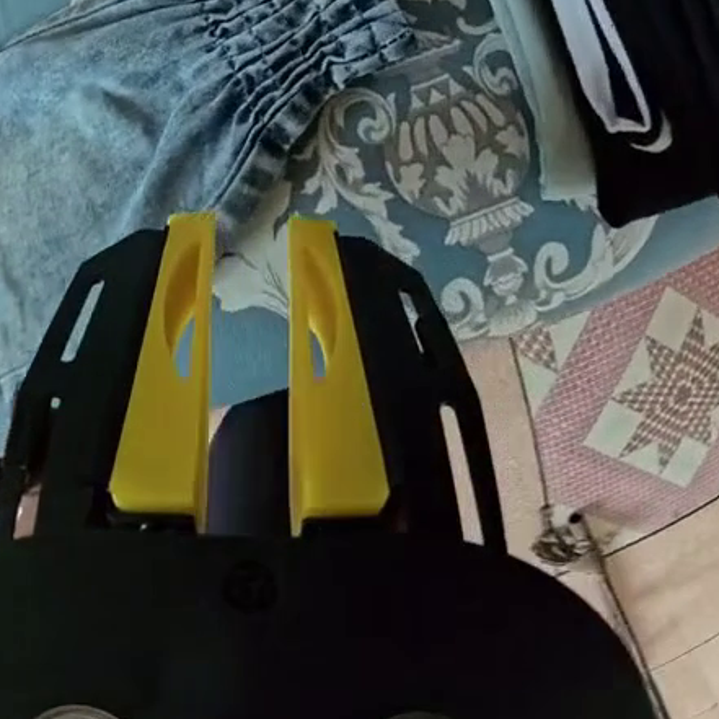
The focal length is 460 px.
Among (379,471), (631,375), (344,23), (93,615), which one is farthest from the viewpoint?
(631,375)

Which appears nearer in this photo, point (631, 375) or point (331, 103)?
point (331, 103)

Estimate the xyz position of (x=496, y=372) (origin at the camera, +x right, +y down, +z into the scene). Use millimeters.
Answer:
(207, 25, 702)

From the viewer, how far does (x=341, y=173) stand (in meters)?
0.172

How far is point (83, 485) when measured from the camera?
0.194 feet

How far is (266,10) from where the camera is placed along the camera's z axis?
5.96 inches

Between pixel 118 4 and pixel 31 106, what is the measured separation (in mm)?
70

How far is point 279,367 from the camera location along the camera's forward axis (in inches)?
7.74

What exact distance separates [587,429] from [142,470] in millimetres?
791

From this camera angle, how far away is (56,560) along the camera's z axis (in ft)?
0.155

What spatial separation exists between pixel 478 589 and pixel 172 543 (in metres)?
0.039

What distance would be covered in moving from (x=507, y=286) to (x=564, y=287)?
2.9 centimetres

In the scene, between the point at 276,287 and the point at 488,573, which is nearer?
the point at 488,573

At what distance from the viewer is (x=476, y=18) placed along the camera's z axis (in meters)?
0.155

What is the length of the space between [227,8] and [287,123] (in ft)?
0.212

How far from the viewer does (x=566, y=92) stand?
0.441 ft

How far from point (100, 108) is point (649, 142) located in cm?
22.1

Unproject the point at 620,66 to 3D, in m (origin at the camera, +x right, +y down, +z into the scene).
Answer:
(0.083, -0.078, 0.108)

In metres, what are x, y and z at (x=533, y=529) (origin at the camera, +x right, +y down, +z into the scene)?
(0.313, 0.307, 0.794)

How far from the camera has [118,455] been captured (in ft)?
0.209

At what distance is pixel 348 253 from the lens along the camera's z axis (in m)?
0.101

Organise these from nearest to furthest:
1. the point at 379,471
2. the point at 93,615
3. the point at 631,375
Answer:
the point at 93,615 → the point at 379,471 → the point at 631,375

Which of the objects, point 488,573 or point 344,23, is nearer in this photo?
point 488,573
